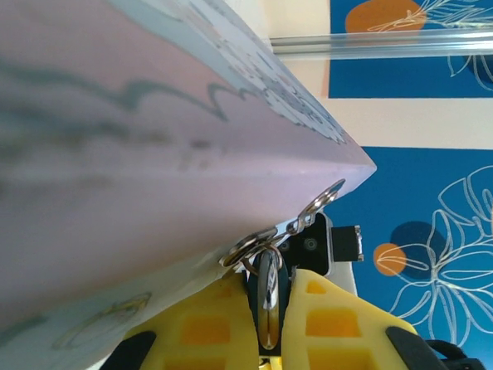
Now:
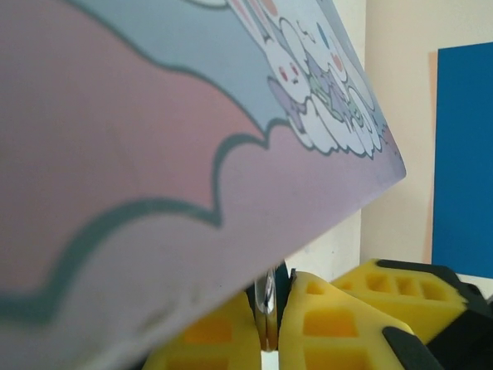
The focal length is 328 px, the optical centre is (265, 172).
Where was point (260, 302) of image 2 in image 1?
on the gripper
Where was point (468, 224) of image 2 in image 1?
hidden
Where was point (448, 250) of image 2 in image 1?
hidden
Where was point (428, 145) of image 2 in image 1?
hidden
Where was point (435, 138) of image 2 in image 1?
hidden
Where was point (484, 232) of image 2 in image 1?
hidden
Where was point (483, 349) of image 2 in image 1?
out of view
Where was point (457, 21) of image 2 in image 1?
[342, 125]
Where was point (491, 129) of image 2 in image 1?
[366, 218]
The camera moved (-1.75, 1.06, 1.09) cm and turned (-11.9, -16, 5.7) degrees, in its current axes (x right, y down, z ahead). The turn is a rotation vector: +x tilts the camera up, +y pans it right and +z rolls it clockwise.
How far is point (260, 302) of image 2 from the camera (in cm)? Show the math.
Match in image 1: it moves with the camera, so can't triangulate
Estimated depth ≈ 7.3 cm
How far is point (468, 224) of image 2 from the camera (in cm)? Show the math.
Match in image 1: hidden, so can't triangulate
Estimated depth ≈ 59.0 cm
